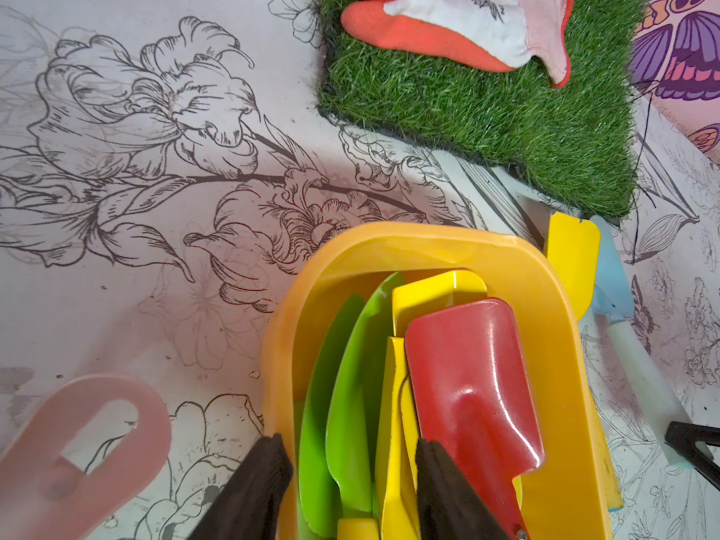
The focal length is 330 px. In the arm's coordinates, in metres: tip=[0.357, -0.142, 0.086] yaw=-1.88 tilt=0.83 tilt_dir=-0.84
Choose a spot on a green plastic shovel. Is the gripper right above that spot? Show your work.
Green plastic shovel: pixel (344, 369)
Spot straight below the gripper: (320, 439)
Gap right in the picture ≈ 0.008 m
Gap up in the picture ≈ 0.022 m
Picture right, in the arm's axes = (cos(yaw), sin(yaw)) = (cos(-1.88), sin(-1.88)) = (-0.304, -0.953)
Picture up, in the arm's axes = (-sin(yaw), cos(yaw)) = (0.953, -0.304)
Move = gap right × picture right + gap up × picture up = 0.008 × (-0.304, -0.953) + 0.022 × (0.953, -0.304) = (0.019, -0.014) m
New position = tip + move = (0.357, -0.142) + (0.019, -0.014) = (0.376, -0.156) m
Length of the move = √(0.019² + (-0.014)²) = 0.024 m
Lined up (within 0.02 m)? 0.024 ≥ 0.02, so no
